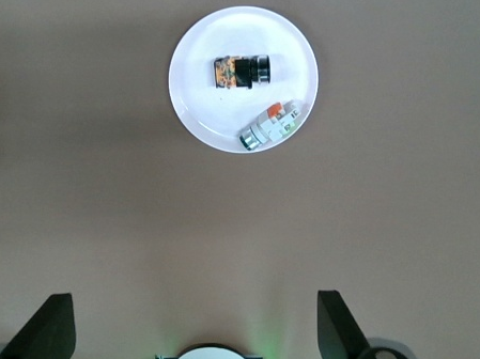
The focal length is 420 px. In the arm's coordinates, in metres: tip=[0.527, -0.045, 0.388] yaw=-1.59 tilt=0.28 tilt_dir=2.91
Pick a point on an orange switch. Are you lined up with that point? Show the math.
Orange switch: pixel (241, 71)
Going straight down, the gripper lands at: (228, 84)
Gap right in the picture ≈ 0.015 m
Gap up in the picture ≈ 0.016 m
Picture right, in the arm's axes = (cos(yaw), sin(yaw)) = (cos(-1.59), sin(-1.59)) = (-0.019, -1.000)
Picture up, in the arm's axes = (-sin(yaw), cos(yaw)) = (1.000, -0.019)
Move = gap right * picture right + gap up * picture up = 0.015 * (-0.019, -1.000) + 0.016 * (1.000, -0.019) = (0.016, -0.015) m
New position = tip + move = (0.527, -0.045) + (0.016, -0.015) = (0.543, -0.060) m
Length of the move = sqrt(0.016^2 + (-0.015)^2) = 0.022 m
Lined up (within 0.02 m)? 0.022 >= 0.02, so no
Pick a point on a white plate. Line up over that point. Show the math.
White plate: pixel (197, 110)
Going straight down, the gripper lands at: (228, 84)
Gap right in the picture ≈ -0.042 m
Gap up in the picture ≈ -0.040 m
Picture right, in the arm's axes = (cos(yaw), sin(yaw)) = (cos(-1.59), sin(-1.59)) = (-0.019, -1.000)
Picture up, in the arm's axes = (-sin(yaw), cos(yaw)) = (1.000, -0.019)
Move = gap right * picture right + gap up * picture up = -0.042 * (-0.019, -1.000) + (-0.040) * (1.000, -0.019) = (-0.039, 0.043) m
New position = tip + move = (0.527, -0.045) + (-0.039, 0.043) = (0.488, -0.002) m
Length of the move = sqrt((-0.039)^2 + 0.043^2) = 0.058 m
Lined up before the move (within 0.02 m)? 0.058 >= 0.02, so no
